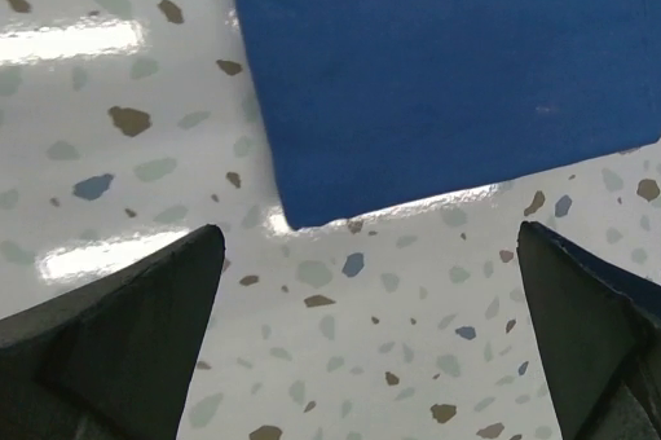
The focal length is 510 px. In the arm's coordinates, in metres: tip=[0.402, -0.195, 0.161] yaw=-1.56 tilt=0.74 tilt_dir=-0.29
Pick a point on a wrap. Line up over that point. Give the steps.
Wrap: at (443, 3)
Going straight down, the gripper lands at: (320, 165)
Gap right in the picture ≈ 0.072 m
Gap up in the picture ≈ 0.086 m
Picture right, in the arm's axes = (cos(yaw), sin(yaw)) = (cos(-1.56), sin(-1.56)) = (0.011, -1.000)
Picture up, in the arm's axes = (-sin(yaw), cos(yaw)) = (1.000, 0.011)
Move = gap right × picture right + gap up × picture up = 0.072 × (0.011, -1.000) + 0.086 × (1.000, 0.011) = (0.087, -0.071) m
Goal = tip + move = (0.402, -0.195) + (0.087, -0.071) = (0.489, -0.266) m
Distance to move = √(0.087² + (-0.071)²) = 0.112 m
Lined up before moving (within 0.02 m)? 0.112 ≥ 0.02, so no
